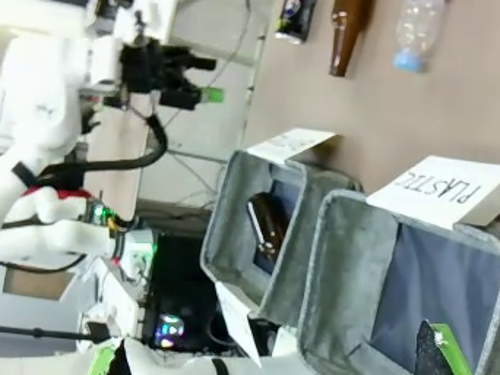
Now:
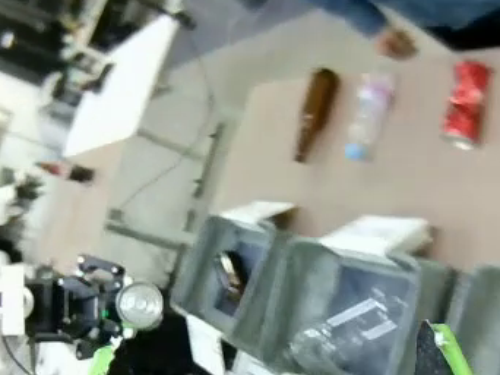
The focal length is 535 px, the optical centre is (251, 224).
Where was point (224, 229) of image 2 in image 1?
[255, 165]
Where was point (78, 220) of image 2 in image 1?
[119, 148]
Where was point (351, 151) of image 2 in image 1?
[403, 60]
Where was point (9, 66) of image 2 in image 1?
out of view
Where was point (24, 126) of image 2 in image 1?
[72, 49]
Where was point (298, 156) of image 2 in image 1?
[337, 68]
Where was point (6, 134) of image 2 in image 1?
hidden
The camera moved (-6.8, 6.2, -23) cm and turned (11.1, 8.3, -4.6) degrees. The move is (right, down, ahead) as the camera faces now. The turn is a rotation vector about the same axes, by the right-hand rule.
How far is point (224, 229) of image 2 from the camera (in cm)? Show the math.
Match in image 1: (255, 165)
Lens distortion: small
With the camera's turn undone = (255, 165) rotated by (-11.1, -8.3, 4.6) degrees = (178, 266)
Disparity in x = 178 - 224 = -46 px
Pixels from centre = 178 - 251 = -73 px
Depth = (focal length × move right - pixels from centre × move ahead) / disparity = (535 × (-6.8) - (-73) × (-23)) / (-46) = (-3638 - 1679) / (-46) = -5317 / (-46) = 115.6 cm
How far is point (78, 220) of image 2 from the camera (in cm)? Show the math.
Match in image 1: (119, 148)
Lens distortion: too large to triangulate
Depth by eye ≈ 233.2 cm
